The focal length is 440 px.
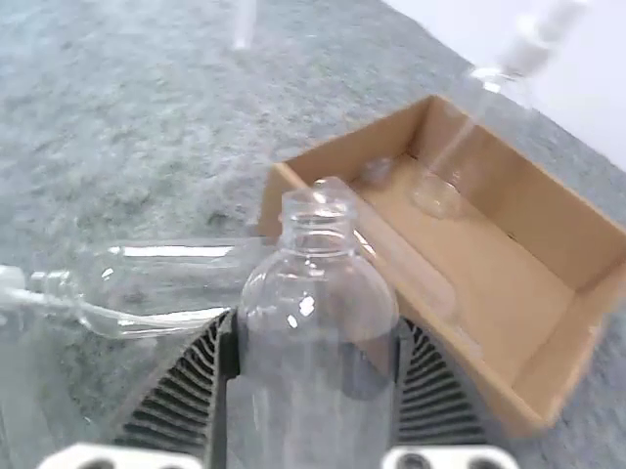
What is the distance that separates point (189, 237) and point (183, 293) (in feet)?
0.115

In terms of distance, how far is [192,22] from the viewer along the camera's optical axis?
0.384 meters

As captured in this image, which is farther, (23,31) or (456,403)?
(23,31)

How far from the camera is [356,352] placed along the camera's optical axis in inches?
4.50

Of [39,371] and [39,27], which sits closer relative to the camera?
[39,371]

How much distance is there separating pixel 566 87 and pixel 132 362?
413 mm

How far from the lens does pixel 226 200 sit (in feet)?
0.873

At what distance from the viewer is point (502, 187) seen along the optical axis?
28.9cm

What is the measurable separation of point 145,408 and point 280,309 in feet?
0.127

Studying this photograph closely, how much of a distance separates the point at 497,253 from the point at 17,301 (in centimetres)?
26.6

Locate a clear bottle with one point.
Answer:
(315, 254)

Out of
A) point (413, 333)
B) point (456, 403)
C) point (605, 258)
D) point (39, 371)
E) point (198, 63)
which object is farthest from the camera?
point (198, 63)

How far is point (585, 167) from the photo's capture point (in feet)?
1.226

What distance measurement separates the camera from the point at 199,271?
0.229 m

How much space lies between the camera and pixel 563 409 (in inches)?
9.12

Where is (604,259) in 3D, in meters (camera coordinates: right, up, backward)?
(0.163, -0.014, -0.255)

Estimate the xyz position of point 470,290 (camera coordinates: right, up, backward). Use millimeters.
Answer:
(89, -33, -263)

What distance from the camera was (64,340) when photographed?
191 mm
